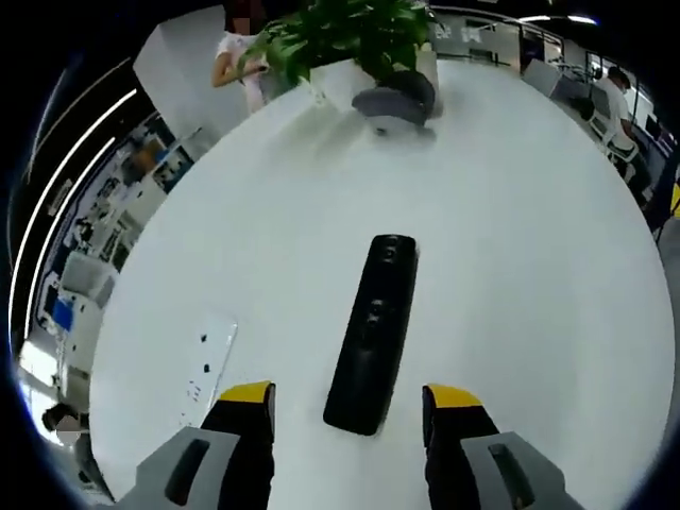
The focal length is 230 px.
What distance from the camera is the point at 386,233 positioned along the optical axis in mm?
212

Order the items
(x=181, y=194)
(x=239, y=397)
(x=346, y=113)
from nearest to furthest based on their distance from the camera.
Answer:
(x=239, y=397) < (x=346, y=113) < (x=181, y=194)

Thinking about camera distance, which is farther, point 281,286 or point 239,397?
point 281,286

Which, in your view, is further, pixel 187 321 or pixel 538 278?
pixel 187 321

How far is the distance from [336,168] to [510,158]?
253 mm

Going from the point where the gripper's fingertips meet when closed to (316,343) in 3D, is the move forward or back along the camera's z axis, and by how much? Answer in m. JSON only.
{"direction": "forward", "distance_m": 0.051}

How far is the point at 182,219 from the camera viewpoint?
14.65 inches

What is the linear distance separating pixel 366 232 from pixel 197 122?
2.675m

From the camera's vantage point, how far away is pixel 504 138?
0.253 metres

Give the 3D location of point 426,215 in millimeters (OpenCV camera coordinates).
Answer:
(75, -57, 211)

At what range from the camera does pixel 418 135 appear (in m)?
0.293

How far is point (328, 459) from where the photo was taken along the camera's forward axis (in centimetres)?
12.6

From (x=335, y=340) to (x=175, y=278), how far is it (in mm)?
287

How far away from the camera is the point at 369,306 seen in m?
0.168

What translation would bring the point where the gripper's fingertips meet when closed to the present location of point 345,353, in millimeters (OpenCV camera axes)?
(-2, 8, 31)

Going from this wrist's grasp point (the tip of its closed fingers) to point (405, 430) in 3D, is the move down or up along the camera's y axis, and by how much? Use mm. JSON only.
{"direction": "down", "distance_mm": 61}

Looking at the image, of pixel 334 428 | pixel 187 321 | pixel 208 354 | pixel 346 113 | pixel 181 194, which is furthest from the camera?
pixel 181 194

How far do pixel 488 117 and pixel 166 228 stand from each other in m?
0.728

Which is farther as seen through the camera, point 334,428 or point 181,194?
point 181,194

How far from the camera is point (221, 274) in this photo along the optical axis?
9.67 inches

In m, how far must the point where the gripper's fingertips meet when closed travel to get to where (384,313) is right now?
0.050

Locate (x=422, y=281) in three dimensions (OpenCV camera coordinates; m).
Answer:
(0.058, 0.007, 0.179)

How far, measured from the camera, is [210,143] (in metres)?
1.833

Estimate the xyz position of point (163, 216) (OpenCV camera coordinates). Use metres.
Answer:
(-0.515, -0.154, 0.439)

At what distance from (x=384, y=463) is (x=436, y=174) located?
0.292m

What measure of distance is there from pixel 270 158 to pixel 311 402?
0.404 meters

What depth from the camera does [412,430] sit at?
125 mm
